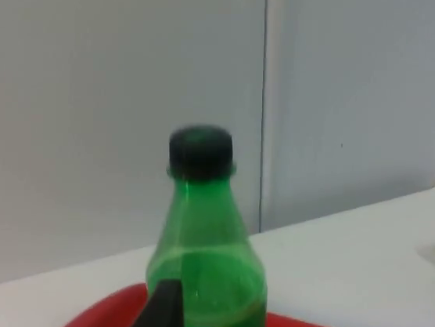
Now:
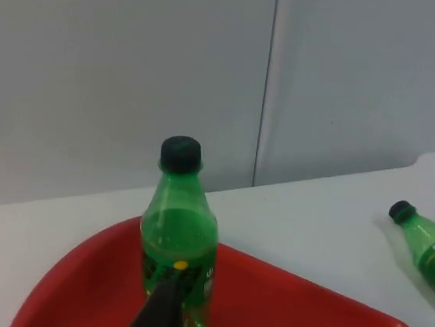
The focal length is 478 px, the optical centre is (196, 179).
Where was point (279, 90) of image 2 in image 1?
[280, 109]
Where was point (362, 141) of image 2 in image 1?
[378, 163]
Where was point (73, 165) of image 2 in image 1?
[35, 232]
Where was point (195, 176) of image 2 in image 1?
[225, 185]
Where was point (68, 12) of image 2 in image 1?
[10, 26]
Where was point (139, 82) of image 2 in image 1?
[111, 113]
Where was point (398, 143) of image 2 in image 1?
[417, 161]
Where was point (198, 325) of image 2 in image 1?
out of view
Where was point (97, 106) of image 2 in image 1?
[59, 149]
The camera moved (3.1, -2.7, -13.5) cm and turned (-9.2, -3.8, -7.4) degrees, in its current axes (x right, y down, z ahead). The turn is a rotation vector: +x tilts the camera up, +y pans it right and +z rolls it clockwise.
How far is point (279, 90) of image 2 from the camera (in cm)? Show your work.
Same point in image 1: (280, 109)
Lens distortion: small
With the camera's turn undone = (280, 109) rotated by (9.2, 3.8, 7.4) degrees = (331, 41)
Disparity in x = 331 − 279 = 52 px
Pixels from centre = 331 − 196 = 135 px
Depth = (focal length × move right − pixels from centre × move ahead) / disparity = (478 × 3.1 − 135 × (-13.5)) / 52 = (1481.8 − (-1822.5)) / 52 = 3304.3 / 52 = 63.5 cm
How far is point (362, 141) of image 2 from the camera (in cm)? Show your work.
Same point in image 1: (378, 163)
Lens distortion: small
With the camera's turn undone = (378, 163) rotated by (9.2, 3.8, 7.4) degrees = (424, 111)
Disparity in x = 424 − 362 = 62 px
Pixels from centre = 424 − 196 = 228 px
Depth = (focal length × move right − pixels from centre × move ahead) / disparity = (478 × 3.1 − 228 × (-13.5)) / 62 = (1481.8 − (-3078)) / 62 = 4559.8 / 62 = 73.5 cm
